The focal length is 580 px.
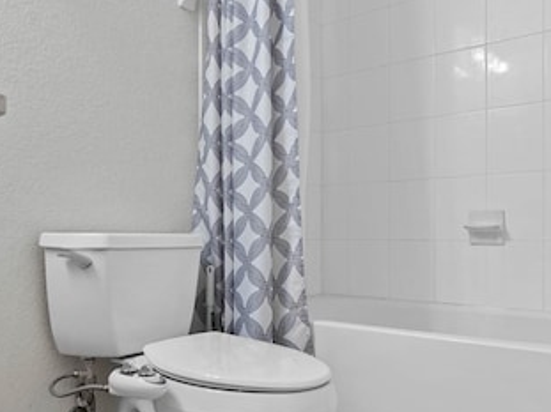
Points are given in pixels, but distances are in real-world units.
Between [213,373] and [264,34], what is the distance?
104cm

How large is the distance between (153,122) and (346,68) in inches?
41.9

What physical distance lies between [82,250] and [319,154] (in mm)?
1405

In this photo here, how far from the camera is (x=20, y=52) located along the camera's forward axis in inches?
60.0

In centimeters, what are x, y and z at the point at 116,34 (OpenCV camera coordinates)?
(-48, -52, 176)

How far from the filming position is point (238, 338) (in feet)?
5.16

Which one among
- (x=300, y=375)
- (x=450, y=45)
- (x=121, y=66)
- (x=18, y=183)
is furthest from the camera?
(x=450, y=45)

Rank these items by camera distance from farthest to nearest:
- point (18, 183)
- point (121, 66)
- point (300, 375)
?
point (121, 66) → point (18, 183) → point (300, 375)

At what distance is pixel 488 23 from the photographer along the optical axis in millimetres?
2176

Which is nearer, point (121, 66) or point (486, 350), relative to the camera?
point (486, 350)

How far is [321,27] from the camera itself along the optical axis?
105 inches

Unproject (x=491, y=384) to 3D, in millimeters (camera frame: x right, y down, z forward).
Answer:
(543, 449, 1448)

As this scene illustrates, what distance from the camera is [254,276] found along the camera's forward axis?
173cm

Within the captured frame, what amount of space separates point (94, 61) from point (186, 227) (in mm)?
600

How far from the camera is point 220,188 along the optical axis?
190cm

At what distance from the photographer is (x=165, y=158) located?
189 centimetres

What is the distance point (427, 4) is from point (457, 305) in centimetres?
119

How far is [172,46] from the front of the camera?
1926mm

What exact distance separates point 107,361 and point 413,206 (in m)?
1.32

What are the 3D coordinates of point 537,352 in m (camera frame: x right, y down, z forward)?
(0.63, 0.35, 1.39)

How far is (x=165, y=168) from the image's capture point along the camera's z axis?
6.21ft

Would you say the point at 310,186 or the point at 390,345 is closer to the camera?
the point at 390,345

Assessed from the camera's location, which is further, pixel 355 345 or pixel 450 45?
pixel 450 45
